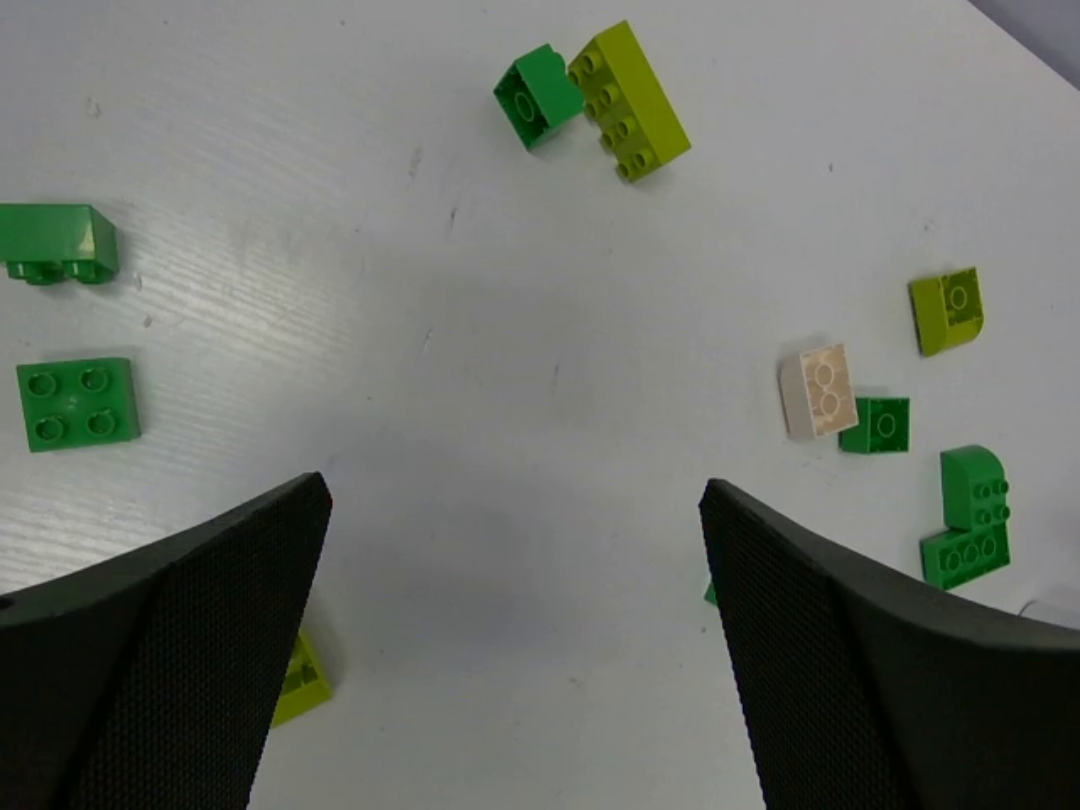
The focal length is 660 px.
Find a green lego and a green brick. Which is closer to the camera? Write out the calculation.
Green lego: at (76, 400), depth ≈ 23.6 cm
Green brick: at (537, 97), depth ≈ 27.6 cm
Depths: 23.6 < 27.6
Answer: green lego
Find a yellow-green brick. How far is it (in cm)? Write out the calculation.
Pixel: (628, 102)
Edges: (592, 40), (658, 166)
Size in pixels = √((658 - 592)² + (166 - 40)²) = 142 px
Physical size ≈ 6.0 cm
Distance from the camera = focal length × physical size / size in pixels = 660 × 6.0 / 142 = 27.9 cm
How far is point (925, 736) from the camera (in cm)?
6.5
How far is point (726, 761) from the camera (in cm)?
36.3
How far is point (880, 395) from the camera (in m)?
0.391
